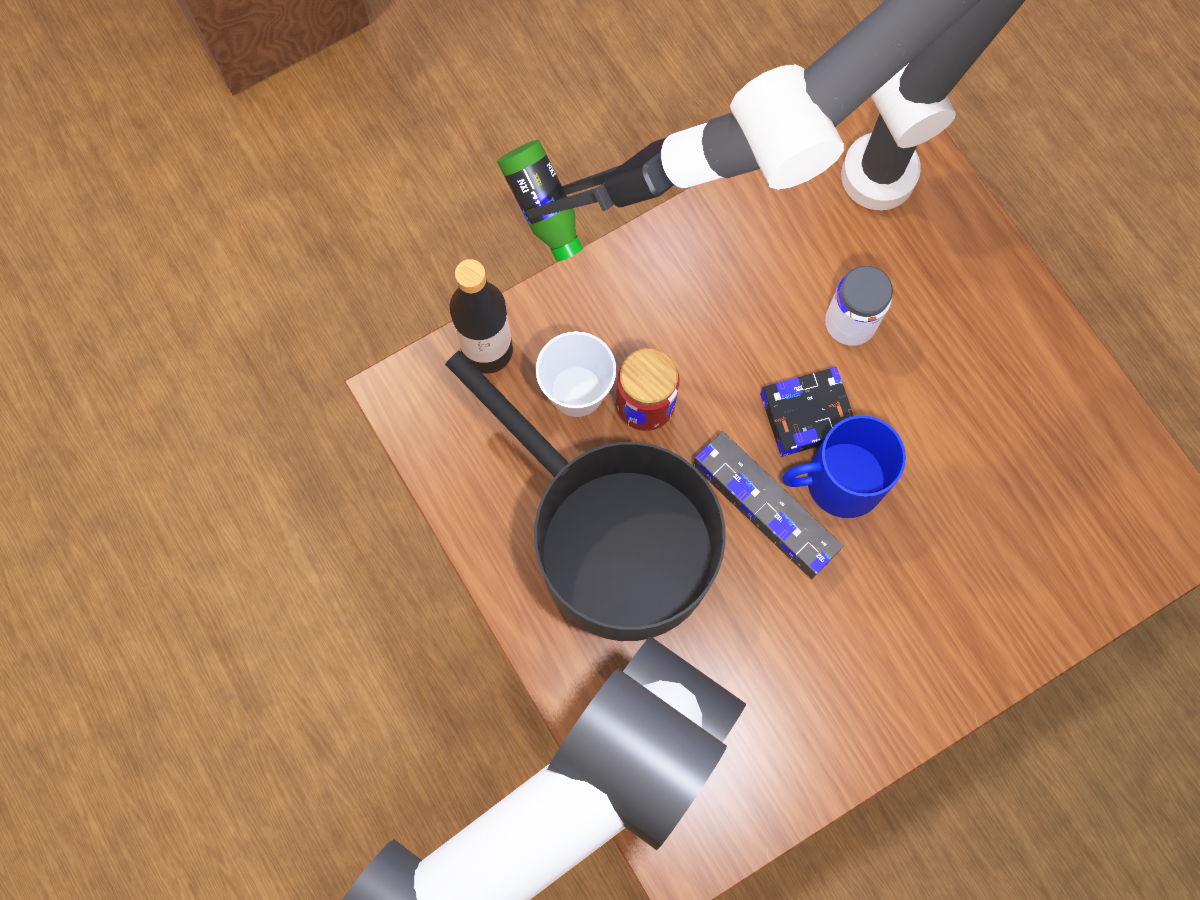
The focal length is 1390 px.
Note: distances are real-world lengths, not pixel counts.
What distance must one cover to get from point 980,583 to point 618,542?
406mm

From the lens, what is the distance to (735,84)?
258.2cm

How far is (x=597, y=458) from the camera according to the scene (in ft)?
4.916

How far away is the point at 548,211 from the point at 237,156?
4.617 ft

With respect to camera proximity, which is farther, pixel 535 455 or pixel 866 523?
pixel 866 523

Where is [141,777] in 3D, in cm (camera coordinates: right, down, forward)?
(-74.4, 53.1, 225.1)

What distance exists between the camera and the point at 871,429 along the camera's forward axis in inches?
59.71

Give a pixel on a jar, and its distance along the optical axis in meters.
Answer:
(647, 389), 1.494 meters

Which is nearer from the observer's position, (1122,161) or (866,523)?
(866,523)

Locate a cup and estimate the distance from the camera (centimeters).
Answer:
(576, 372), 160.8 centimeters

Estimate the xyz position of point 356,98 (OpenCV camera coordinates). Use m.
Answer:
(-0.451, -0.652, 2.572)

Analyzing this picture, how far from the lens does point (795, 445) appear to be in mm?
1560

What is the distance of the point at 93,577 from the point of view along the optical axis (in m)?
2.336

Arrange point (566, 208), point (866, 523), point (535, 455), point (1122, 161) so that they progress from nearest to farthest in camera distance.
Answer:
point (566, 208) → point (535, 455) → point (866, 523) → point (1122, 161)

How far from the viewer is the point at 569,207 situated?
1.291 m

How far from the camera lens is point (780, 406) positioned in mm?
1572

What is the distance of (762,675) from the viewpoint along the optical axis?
4.990ft

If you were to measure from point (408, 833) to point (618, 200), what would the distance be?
134.1 centimetres

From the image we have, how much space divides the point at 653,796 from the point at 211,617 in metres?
1.403
